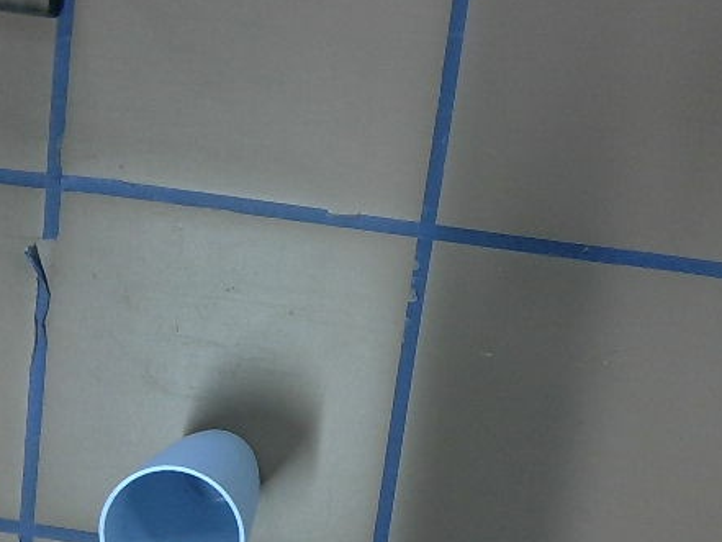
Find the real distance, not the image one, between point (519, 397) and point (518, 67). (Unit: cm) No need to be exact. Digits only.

21

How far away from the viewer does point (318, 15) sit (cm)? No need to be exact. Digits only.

47

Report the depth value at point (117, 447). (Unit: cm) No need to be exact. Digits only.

51

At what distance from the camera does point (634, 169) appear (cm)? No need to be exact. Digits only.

47

